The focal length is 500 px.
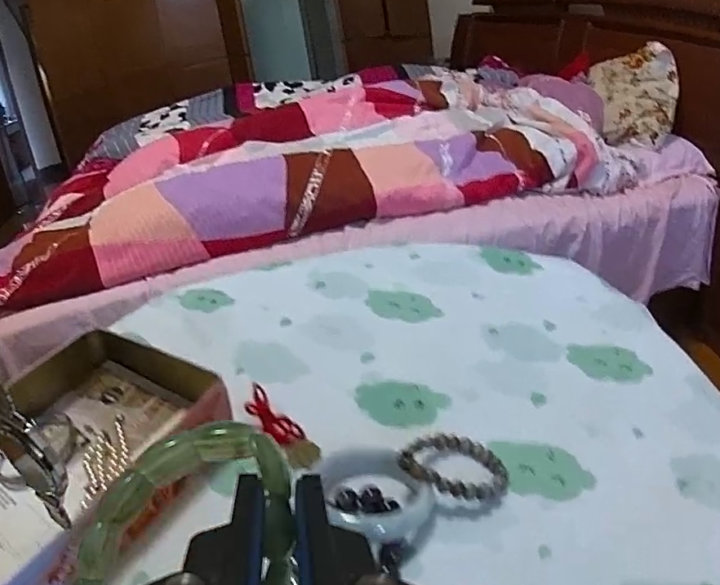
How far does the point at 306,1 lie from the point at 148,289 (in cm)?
347.0

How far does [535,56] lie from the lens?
77.69 inches

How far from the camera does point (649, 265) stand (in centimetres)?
114.1

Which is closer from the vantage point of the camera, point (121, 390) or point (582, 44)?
point (121, 390)

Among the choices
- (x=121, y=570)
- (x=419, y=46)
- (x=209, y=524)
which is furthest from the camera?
(x=419, y=46)

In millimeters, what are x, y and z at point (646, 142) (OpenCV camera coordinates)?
(860, -464, 1267)

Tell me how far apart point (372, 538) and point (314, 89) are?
2132 mm

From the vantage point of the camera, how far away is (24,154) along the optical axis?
12.430ft

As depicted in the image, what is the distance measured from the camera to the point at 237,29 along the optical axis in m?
2.71

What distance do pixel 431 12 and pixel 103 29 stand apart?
2208mm

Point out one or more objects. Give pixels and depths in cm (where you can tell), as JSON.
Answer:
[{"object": "flower-print tablecloth", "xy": [533, 378], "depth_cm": 34.6}, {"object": "bed", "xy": [370, 174], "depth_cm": 102.0}, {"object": "wristwatch", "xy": [35, 452]}, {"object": "open gold tin box", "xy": [157, 354], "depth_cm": 33.5}, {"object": "red knot charm", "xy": [276, 419], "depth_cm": 32.1}, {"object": "green jade bracelet", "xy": [141, 476]}]

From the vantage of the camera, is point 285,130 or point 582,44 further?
point 582,44

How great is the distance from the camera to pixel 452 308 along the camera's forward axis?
0.43 metres

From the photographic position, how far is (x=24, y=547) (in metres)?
0.22

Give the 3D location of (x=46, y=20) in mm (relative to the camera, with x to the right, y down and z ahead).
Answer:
(-1861, -1848, 2393)

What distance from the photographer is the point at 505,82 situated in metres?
1.86

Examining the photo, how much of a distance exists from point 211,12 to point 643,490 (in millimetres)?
3380

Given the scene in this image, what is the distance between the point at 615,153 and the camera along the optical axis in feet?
3.84
